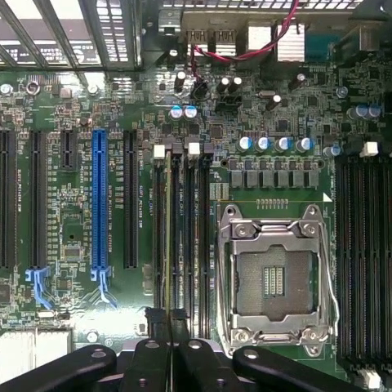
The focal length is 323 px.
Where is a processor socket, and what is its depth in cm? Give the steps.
Position in the image: (274, 279)
Endpoints: (277, 219), (277, 344)
Size in pixels = 344 - 219 = 125 px
Physical size ≈ 8.3 cm
Depth = focal length · physical size / size in pixels = 323 · 8.3 / 125 = 21.4 cm
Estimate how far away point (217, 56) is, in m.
0.204
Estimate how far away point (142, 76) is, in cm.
21.9
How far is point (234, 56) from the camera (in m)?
0.206
